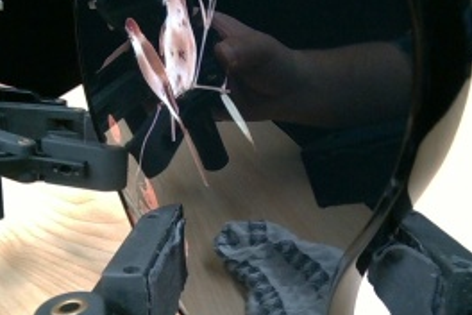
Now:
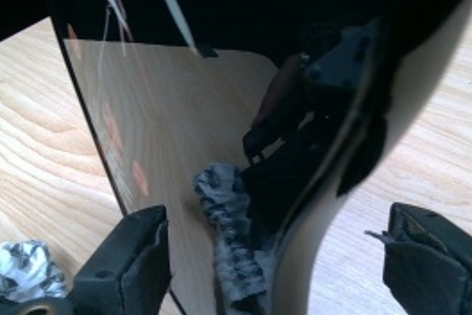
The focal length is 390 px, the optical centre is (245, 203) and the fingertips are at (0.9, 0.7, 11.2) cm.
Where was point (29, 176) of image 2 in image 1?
[55, 247]
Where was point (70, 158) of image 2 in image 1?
[94, 227]
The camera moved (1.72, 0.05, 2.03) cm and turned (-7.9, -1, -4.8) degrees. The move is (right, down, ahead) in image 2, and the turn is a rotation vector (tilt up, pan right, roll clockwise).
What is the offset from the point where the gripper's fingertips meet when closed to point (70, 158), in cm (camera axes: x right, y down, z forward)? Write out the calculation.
Same point in image 1: (94, 227)
Lens distortion: small
Without the rotation = (94, 227) rotated by (7.9, 1, 4.8) degrees = (102, 161)
Disparity in x = 102 - 70 = 32 px
Pixels from centre = 102 - 245 = -143 px
Depth = (focal length * move right - pixels from centre * move ahead) / disparity = (390 * 1.72 - (-143) * 2.03) / 32 = (670.8 - (-290.29)) / 32 = 961.09 / 32 = 30.0 cm
Right of the camera = (x - centre x) * depth / focal length = (70 - 245) * 30.0 / 390 = -13.5 cm
Down from the camera = (y - centre y) * depth / focal length = (158 - 203) * 30.0 / 390 = -3.5 cm
Offset = (right, down, depth) - fingertips = (-13.5, -3.5, 30.0) - (0.9, 0.7, 11.2) = (-14.4, -4.2, 18.8) cm
Between the fingers? no
